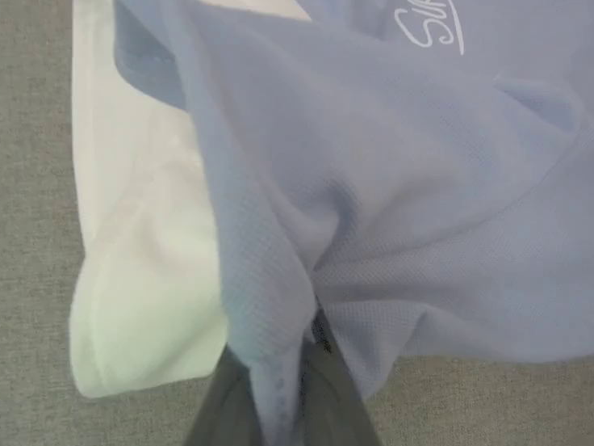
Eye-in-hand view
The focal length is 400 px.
distance from camera to the spot at <40, 54>?
(A) 5.0 inches (B) 3.5 inches (C) 2.4 inches (D) 7.2 inches
(D)
What's the depth of the spot at <62, 432> in this frame?
(A) 5.8 inches (B) 11.8 inches
(A)
What's the z-distance of the spot at <64, 227> from the camera?
(A) 6.4 inches (B) 9.7 inches
(A)
Tell me the distance between the camera and the spot at <32, 409>.
(A) 3.2 inches (B) 5.8 inches
(B)
Let me know the depth of the spot at <557, 44>.
(A) 8.6 inches (B) 2.2 inches (C) 4.3 inches (D) 16.9 inches
(A)
